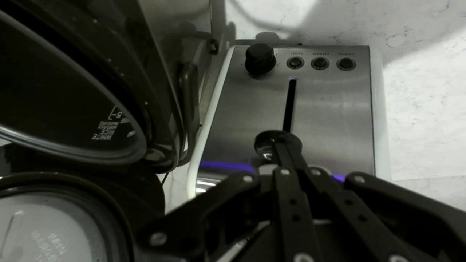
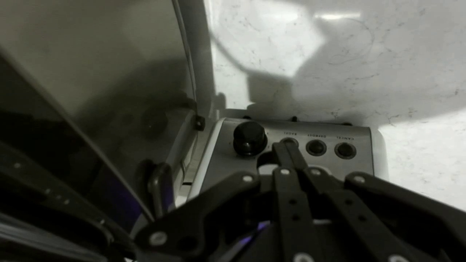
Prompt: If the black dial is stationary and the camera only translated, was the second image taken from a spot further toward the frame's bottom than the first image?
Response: No

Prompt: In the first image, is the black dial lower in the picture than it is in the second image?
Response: No

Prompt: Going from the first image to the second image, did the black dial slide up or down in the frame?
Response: Down

